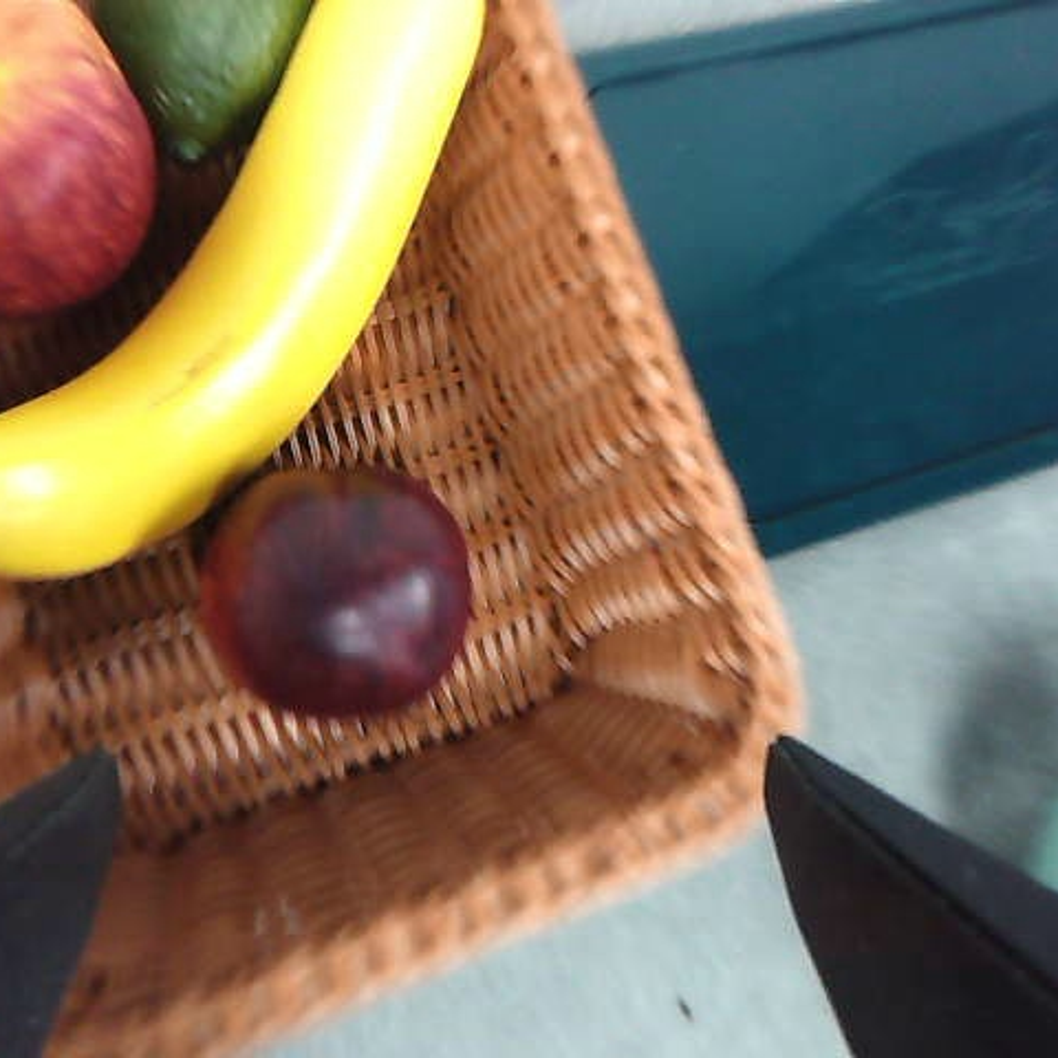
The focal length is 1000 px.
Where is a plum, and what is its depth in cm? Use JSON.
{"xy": [336, 589], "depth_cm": 20.3}
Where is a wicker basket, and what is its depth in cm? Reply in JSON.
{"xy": [649, 463], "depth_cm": 23.6}
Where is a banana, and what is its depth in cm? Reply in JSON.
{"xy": [201, 329], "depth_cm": 22.8}
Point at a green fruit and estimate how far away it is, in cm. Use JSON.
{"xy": [201, 56], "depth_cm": 23.5}
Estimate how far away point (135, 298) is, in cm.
26.3
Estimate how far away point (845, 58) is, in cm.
33.1
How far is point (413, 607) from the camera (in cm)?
20.5
